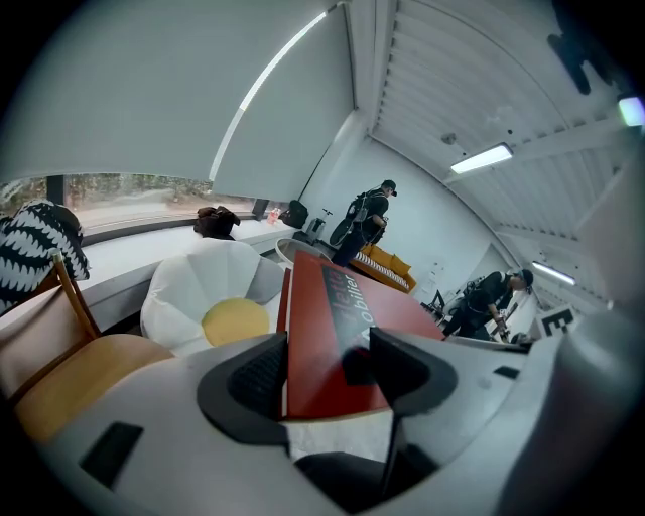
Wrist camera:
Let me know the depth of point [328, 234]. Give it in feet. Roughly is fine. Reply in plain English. Its depth is about 11 ft.
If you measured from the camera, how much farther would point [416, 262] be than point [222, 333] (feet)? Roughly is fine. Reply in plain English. Close to 9 ft.
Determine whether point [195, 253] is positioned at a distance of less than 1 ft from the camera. nope
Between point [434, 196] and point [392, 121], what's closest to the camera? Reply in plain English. Point [392, 121] is closer to the camera.
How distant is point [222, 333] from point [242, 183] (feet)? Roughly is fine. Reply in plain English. I'd say 3 ft.
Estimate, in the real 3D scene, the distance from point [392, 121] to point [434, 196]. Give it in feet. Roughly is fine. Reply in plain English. Somewhere around 6 ft.
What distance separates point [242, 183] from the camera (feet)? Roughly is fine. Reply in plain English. It's 3 ft away.
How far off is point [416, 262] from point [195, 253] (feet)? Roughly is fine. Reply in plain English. Straight line: 13 ft.
